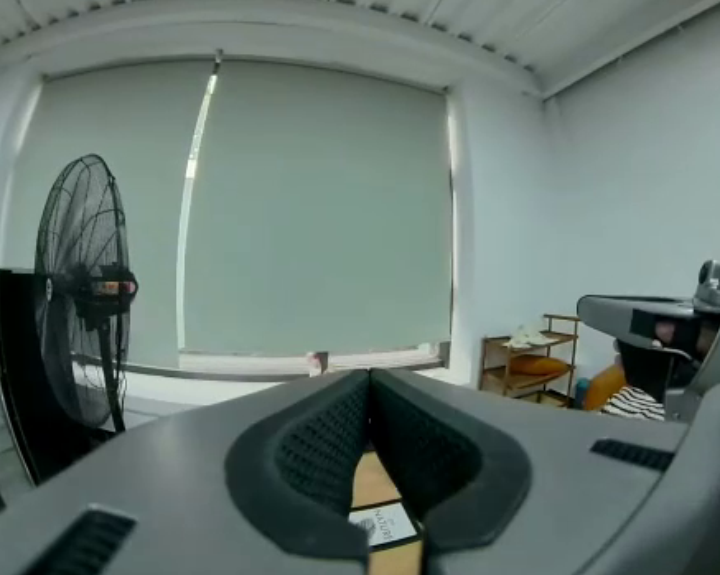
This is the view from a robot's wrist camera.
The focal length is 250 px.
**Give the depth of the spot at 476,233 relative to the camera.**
177cm

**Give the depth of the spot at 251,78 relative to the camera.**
143cm

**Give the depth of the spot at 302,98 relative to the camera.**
155cm

